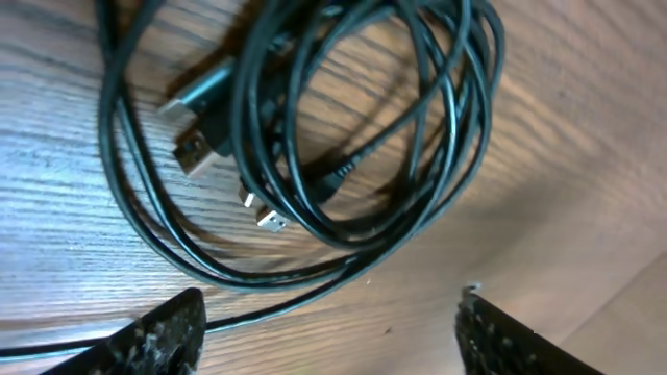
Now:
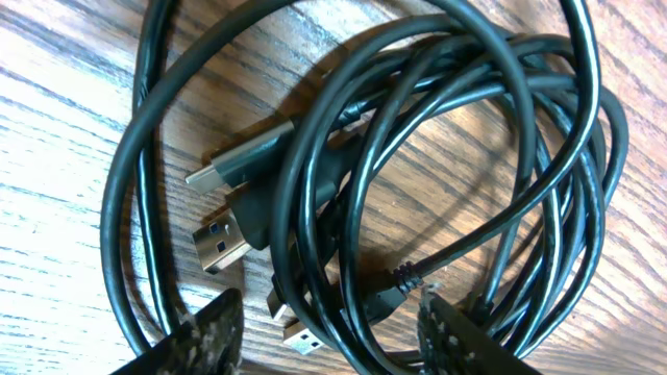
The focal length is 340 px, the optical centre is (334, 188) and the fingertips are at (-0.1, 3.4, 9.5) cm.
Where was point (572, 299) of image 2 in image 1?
[472, 167]
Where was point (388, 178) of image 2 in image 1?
[319, 90]
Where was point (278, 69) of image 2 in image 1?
[213, 10]
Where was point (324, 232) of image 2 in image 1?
[272, 141]
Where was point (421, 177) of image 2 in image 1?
[346, 86]
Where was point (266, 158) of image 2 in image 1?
[218, 88]
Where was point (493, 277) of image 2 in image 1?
[412, 158]
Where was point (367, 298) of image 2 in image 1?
[314, 184]
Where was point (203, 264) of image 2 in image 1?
[186, 174]
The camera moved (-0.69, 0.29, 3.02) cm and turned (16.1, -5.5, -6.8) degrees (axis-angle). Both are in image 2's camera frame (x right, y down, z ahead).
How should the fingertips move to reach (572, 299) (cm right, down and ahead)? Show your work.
In image 1: (472, 167)
Lens distortion: small
Without the rotation = (472, 167) rotated by (-16.1, 5.5, 6.8) degrees = (512, 285)
Parallax in x = 512 - 572 = -60 px
Pixels from centre = 512 - 334 = 178 px
Depth = (focal length × move right - pixels from centre × move ahead) / parallax = (340 × (-0.69) - 178 × 3.02) / (-60) = (-234.6 - 537.56) / (-60) = -772.16 / (-60) = 12.9 cm
Right of the camera ≈ 9.2 cm
Down from the camera ≈ 4.3 cm
Offset = (right, down, depth) - fingertips = (9.2, 4.3, 12.9) - (-0.1, 3.4, 9.5) = (9.3, 0.9, 3.4) cm
Between the fingers? no
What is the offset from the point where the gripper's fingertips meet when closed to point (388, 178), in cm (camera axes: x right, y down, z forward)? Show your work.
In image 1: (319, 90)
Lens distortion: small
Without the rotation = (319, 90) rotated by (-16.1, 5.5, 6.8) degrees = (357, 189)
Parallax in x = 357 - 388 = -31 px
Pixels from centre = 357 - 334 = 23 px
Depth = (focal length × move right - pixels from centre × move ahead) / parallax = (340 × (-0.69) - 23 × 3.02) / (-31) = (-234.6 - 69.46) / (-31) = -304.06 / (-31) = 9.8 cm
Right of the camera = (x - centre x) × depth / focal length = (388 - 334) × 9.8 / 340 = 1.6 cm
Down from the camera = (y - centre y) × depth / focal length = (178 - 188) × 9.8 / 340 = -0.3 cm
Offset = (right, down, depth) - fingertips = (1.6, -0.3, 9.8) - (-0.1, 3.4, 9.5) = (1.7, -3.7, 0.3) cm
Between the fingers? no
